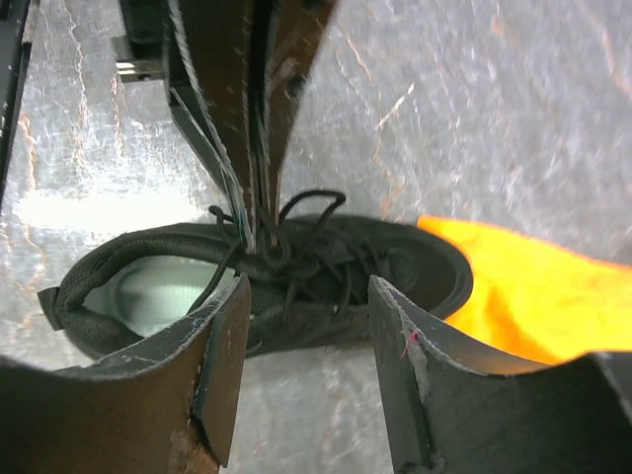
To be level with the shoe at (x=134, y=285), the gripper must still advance 5 centimetres.
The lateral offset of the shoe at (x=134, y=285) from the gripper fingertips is 11 centimetres to the left.
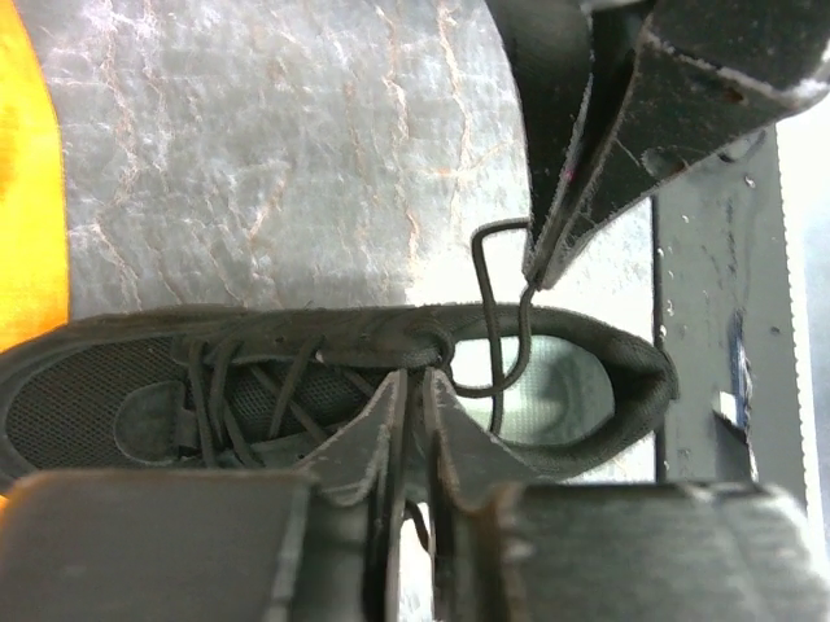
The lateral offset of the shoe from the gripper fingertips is 8 centimetres to the left.
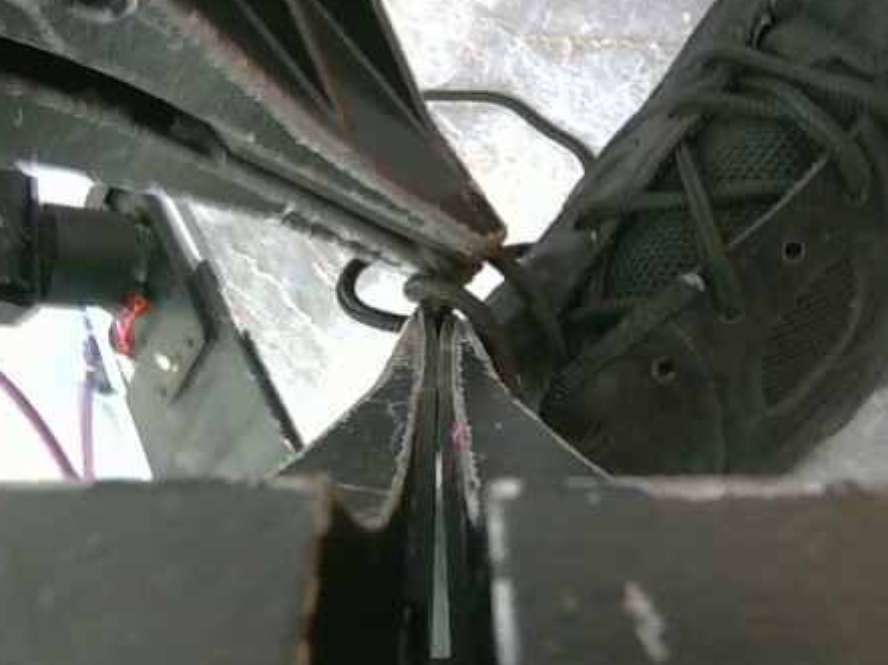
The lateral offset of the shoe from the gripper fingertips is 7 centimetres to the right.
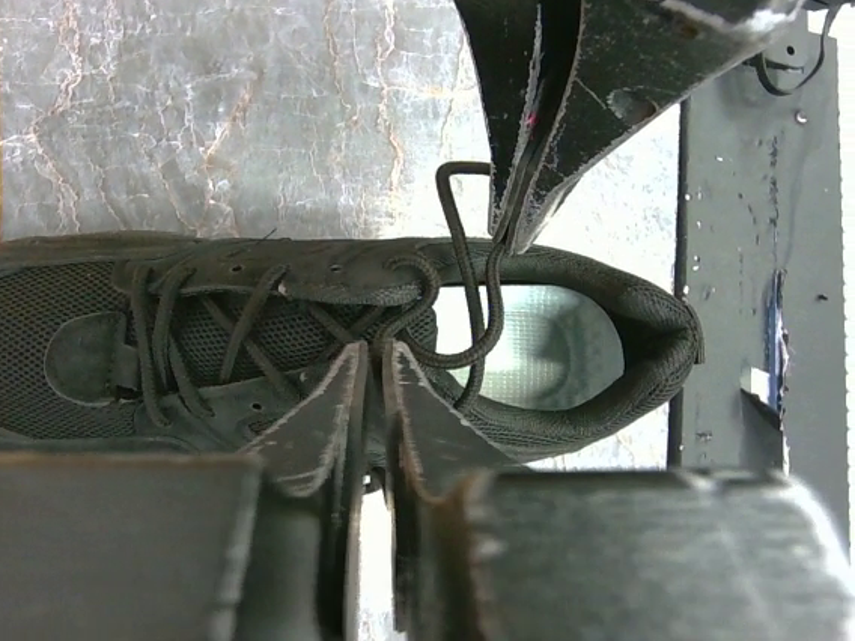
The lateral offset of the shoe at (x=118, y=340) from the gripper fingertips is 8 centimetres to the left.
